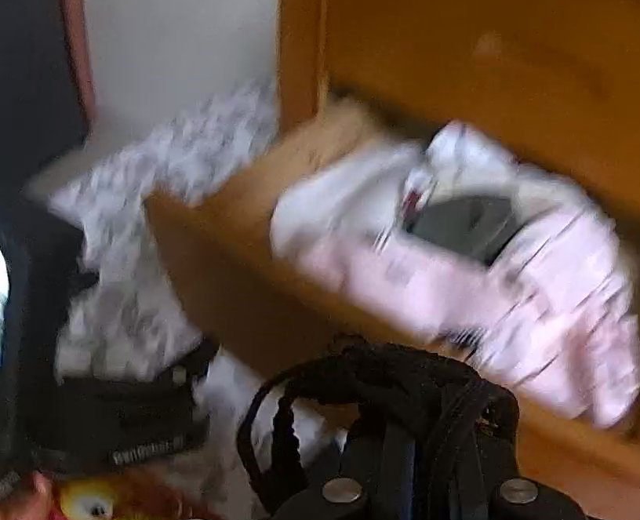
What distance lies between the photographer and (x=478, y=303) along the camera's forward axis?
0.275m

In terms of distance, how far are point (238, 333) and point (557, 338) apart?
0.738ft

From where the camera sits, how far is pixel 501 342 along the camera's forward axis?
291 mm

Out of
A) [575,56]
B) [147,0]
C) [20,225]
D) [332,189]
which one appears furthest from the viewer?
[147,0]

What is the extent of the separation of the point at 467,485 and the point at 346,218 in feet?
1.040

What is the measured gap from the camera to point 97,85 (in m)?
1.612

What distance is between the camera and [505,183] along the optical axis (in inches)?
12.83

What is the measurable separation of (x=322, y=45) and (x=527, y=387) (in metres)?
0.323

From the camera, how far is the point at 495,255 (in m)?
0.309

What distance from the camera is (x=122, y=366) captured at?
52.3cm

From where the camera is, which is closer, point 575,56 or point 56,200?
point 575,56

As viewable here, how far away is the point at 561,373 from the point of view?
0.937ft

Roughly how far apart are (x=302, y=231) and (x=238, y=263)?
0.414 feet

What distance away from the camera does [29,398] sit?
155 millimetres

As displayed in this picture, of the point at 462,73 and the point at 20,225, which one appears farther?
the point at 462,73

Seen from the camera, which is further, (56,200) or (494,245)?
(56,200)

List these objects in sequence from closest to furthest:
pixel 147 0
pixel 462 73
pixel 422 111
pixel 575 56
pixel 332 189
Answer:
pixel 575 56
pixel 462 73
pixel 422 111
pixel 332 189
pixel 147 0

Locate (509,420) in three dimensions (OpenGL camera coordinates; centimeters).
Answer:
(4.9, -4.3, -11.6)

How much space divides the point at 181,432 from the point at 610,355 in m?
0.249

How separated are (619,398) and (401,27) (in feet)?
1.014

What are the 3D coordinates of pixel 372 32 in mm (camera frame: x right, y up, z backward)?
(36, 184, -357)

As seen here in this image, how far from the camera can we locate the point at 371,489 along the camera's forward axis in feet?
0.269

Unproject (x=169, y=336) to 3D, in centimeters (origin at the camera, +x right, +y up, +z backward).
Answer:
(-18.1, -8.8, -55.1)
